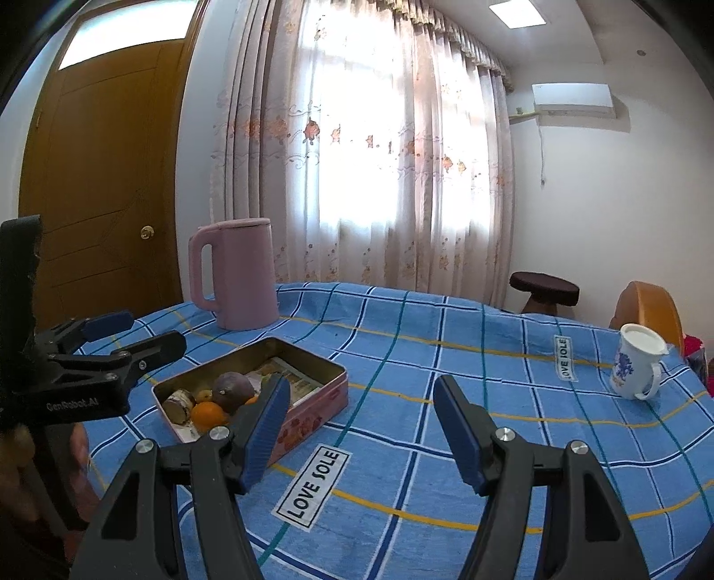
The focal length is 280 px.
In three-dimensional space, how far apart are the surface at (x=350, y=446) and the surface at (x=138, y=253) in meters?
About 1.125 m
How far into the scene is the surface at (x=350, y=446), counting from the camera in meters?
About 0.251 m
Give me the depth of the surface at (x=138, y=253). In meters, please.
About 0.832 m
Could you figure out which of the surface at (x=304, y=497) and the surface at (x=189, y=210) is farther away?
The surface at (x=189, y=210)
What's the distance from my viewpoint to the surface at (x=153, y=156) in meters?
About 0.756 m
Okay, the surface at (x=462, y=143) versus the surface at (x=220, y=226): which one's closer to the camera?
The surface at (x=220, y=226)
